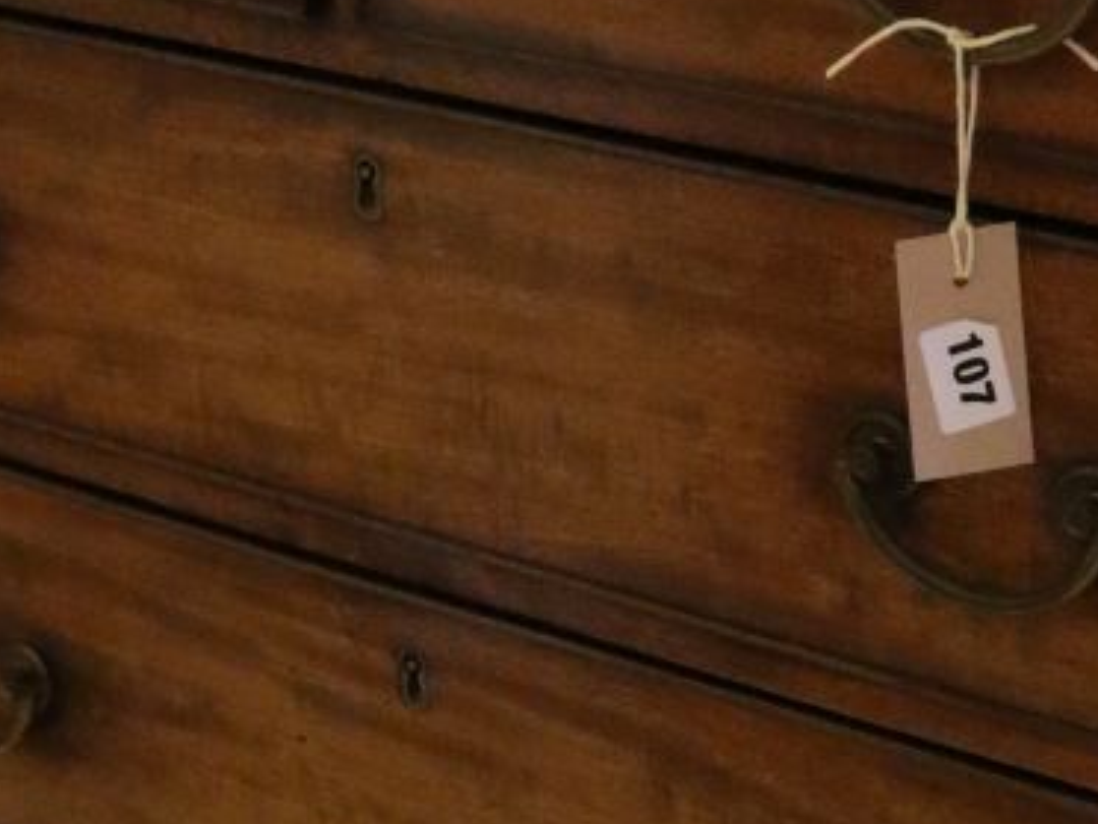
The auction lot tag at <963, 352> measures 0.04 metres across.
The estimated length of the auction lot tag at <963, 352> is 0.07 metres.
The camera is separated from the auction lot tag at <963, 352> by 1.59 metres.
